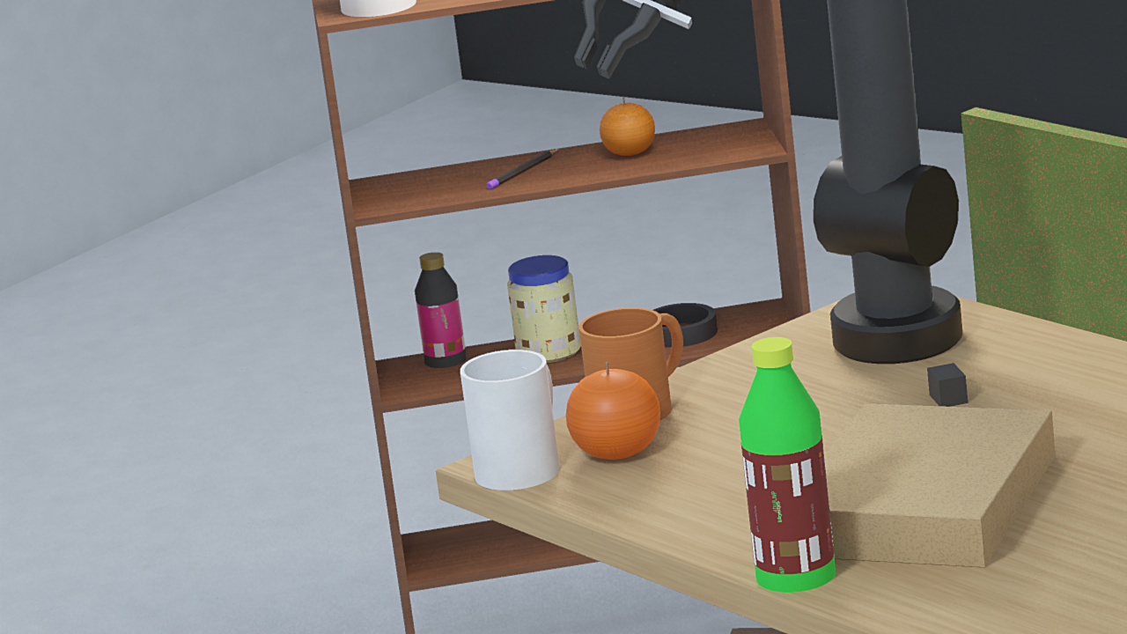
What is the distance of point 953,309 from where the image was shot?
3042 millimetres

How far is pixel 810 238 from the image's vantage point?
6.107 m

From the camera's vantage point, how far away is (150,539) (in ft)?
16.997

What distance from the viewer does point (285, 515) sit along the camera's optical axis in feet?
17.076

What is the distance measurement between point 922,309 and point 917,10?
11.672ft

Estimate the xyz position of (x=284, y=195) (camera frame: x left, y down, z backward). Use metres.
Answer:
(0.541, -0.235, -6.705)

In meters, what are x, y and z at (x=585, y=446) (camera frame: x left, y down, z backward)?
(-0.019, 0.107, -2.876)

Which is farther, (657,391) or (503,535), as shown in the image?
(503,535)

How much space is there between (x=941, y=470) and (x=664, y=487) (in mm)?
254

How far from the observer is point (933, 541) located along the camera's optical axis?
2.620m

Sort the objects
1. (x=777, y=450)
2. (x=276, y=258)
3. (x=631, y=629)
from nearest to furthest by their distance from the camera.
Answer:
(x=777, y=450) → (x=631, y=629) → (x=276, y=258)

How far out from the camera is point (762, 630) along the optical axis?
452.0 cm

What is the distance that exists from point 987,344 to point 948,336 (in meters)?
0.038

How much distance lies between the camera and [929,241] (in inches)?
118.42

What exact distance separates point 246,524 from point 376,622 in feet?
1.491

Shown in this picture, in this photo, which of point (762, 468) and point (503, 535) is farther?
point (503, 535)

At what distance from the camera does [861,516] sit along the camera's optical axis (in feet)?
8.648
